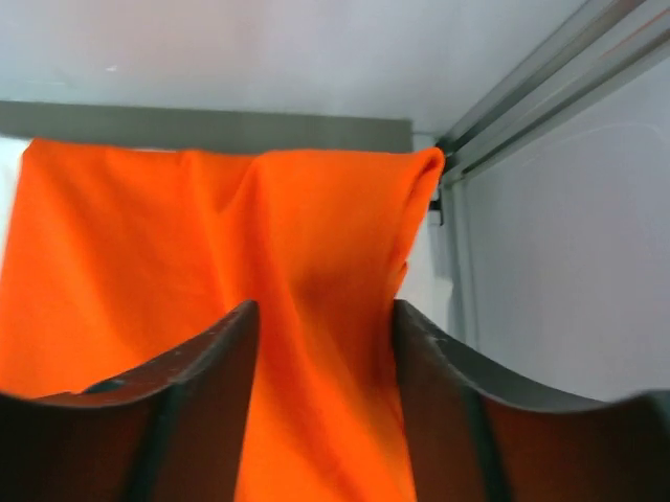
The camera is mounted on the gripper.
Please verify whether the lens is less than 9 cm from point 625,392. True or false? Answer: false
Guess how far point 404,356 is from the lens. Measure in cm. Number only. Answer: 12.2
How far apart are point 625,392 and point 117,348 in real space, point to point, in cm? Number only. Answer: 24.3
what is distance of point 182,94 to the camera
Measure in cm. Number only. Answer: 24.2
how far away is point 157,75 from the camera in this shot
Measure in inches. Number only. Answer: 8.8
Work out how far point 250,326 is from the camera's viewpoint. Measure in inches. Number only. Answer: 5.0
